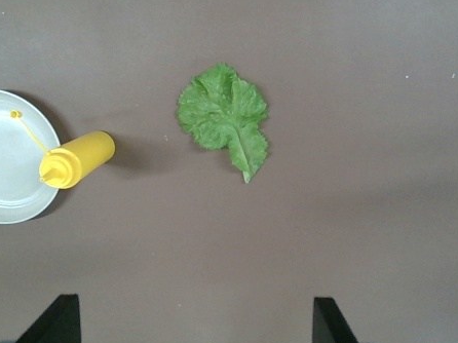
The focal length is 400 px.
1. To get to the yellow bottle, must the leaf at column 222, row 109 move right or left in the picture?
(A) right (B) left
(B)
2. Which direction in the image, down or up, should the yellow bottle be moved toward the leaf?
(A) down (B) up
(B)
